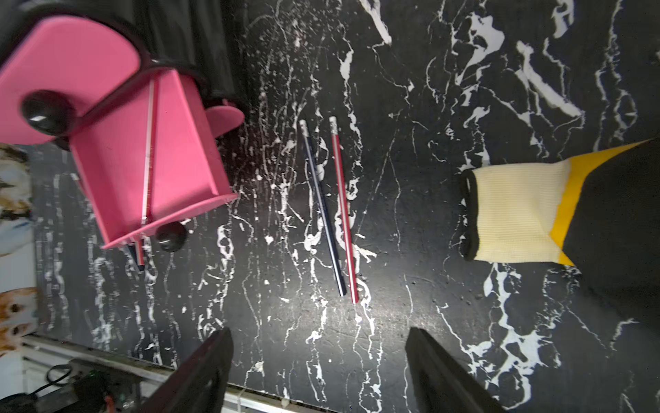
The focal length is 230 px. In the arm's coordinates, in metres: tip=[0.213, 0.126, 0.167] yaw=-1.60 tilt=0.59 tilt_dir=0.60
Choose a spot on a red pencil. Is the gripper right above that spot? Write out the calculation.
Red pencil: at (333, 119)
Going straight down, the gripper lands at: (377, 262)
Error right in the picture ≈ -0.046 m
Error up in the picture ≈ 0.143 m
Picture right, in the arm's axes = (cos(yaw), sin(yaw)) = (cos(-1.60), sin(-1.60)) = (-0.029, -1.000)
Picture up, in the arm's axes = (-sin(yaw), cos(yaw)) = (1.000, -0.029)
Move = error right × picture right + error up × picture up = -0.046 × (-0.029, -1.000) + 0.143 × (1.000, -0.029) = (0.144, 0.042) m
Goal = tip + move = (0.213, 0.126) + (0.144, 0.042) = (0.357, 0.168) m
Distance to move = √(0.144² + 0.042²) = 0.150 m
Lined up (within 0.02 m)? 0.150 ≥ 0.02, so no
